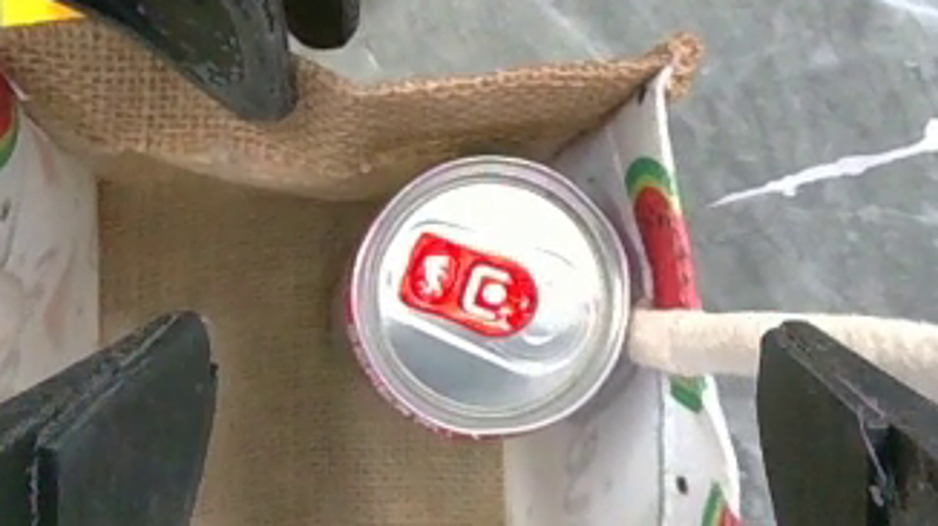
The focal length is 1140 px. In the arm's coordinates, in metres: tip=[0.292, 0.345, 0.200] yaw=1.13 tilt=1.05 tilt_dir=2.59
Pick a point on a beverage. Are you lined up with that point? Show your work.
Beverage: at (490, 288)
Where the gripper would land if it went straight down: (451, 341)
Gap right in the picture ≈ 0.006 m
Gap up in the picture ≈ 0.010 m
Picture right, in the arm's axes = (cos(yaw), sin(yaw)) = (cos(1.13), sin(1.13)) = (0.427, 0.904)
Picture up, in the arm's axes = (-sin(yaw), cos(yaw)) = (-0.904, 0.427)
Move = gap right × picture right + gap up × picture up = 0.006 × (0.427, 0.904) + 0.010 × (-0.904, 0.427) = (-0.006, 0.010) m
New position = tip + move = (0.292, 0.345) + (-0.006, 0.010) = (0.286, 0.355) m
Distance to move = √((-0.006)² + 0.010²) = 0.012 m
Lined up (within 0.02 m)? 0.012 < 0.02, so yes
